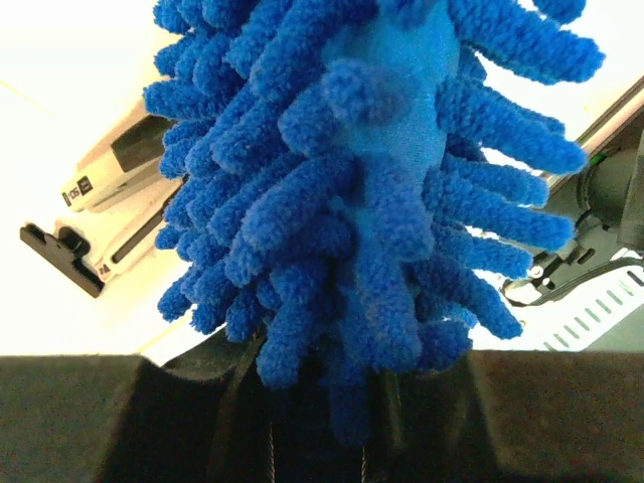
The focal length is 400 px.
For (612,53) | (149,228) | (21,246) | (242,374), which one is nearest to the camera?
(242,374)

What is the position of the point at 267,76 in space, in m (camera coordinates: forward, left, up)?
(0.069, 0.010, 0.029)

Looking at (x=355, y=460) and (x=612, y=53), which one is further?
(x=612, y=53)

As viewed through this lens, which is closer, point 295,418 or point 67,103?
point 295,418

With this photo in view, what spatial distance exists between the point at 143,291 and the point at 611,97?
0.442 m

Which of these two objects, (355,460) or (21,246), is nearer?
(355,460)

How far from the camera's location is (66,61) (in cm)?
36.1

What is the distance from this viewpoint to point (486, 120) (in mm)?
74

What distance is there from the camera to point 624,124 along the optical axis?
0.994ft

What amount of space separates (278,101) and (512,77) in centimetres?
30.3

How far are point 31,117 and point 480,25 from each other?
1.446 ft

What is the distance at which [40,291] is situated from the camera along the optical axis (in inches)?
16.18

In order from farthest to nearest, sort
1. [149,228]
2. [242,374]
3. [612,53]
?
1. [149,228]
2. [612,53]
3. [242,374]

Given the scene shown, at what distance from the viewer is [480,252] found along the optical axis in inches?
3.48

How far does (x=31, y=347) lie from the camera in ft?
1.397

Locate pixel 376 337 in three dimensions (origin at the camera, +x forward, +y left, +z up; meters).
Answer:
(0.067, -0.009, -0.016)

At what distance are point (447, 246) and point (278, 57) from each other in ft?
0.172

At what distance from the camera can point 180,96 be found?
0.296 feet

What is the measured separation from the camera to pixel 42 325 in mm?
419

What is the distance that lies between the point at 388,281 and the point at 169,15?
0.271 ft

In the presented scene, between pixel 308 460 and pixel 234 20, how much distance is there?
3.68 inches

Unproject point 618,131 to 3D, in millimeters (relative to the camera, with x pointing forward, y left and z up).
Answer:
(304, -230, 85)

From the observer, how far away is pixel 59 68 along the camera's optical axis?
36.3 centimetres
